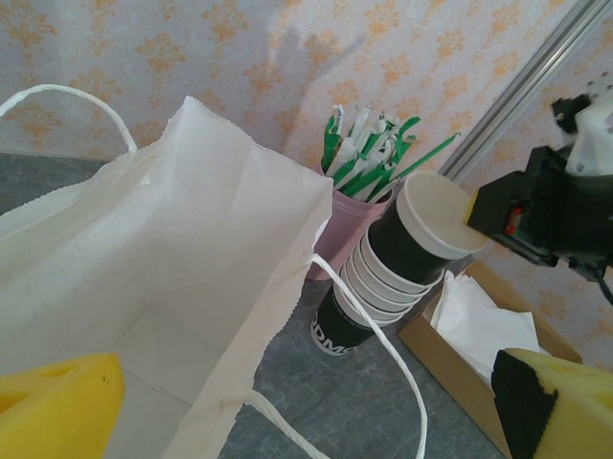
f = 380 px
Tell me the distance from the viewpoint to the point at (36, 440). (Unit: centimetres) 6.7 cm.
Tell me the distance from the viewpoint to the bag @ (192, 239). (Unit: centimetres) 32.1 cm.
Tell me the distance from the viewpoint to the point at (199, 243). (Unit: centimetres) 32.1 cm.
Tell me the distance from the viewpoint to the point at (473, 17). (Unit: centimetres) 58.1 cm.
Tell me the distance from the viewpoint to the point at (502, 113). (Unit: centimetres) 73.6 cm.
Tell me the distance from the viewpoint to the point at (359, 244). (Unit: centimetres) 38.8 cm.
